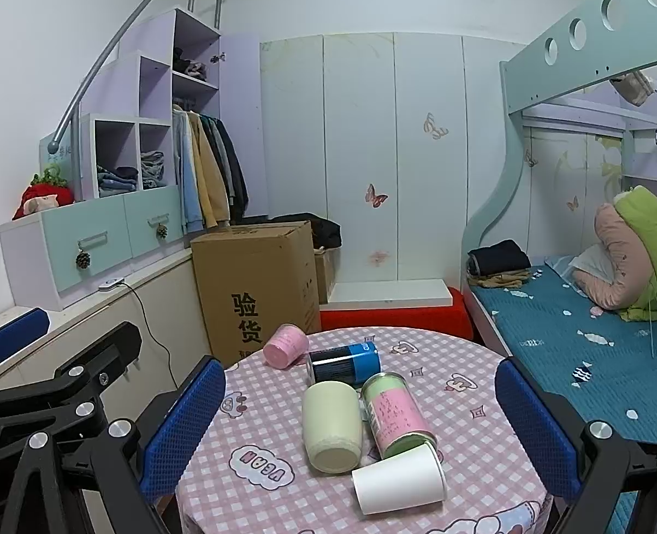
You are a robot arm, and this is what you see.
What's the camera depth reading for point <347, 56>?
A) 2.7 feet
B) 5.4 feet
B

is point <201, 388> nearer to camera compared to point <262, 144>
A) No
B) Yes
B

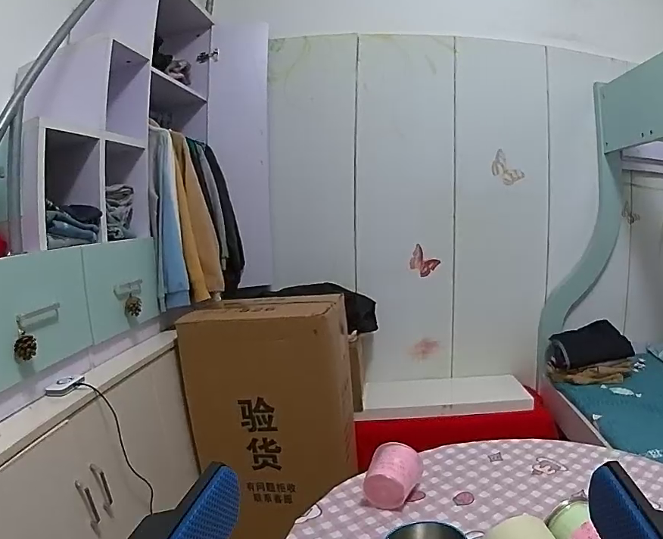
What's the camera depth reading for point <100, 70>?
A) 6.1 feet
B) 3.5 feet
B

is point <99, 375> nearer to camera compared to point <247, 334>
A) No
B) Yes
B

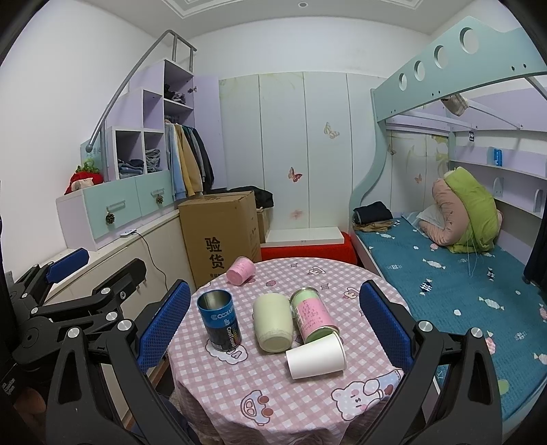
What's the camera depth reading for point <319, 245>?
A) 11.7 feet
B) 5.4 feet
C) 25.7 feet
B

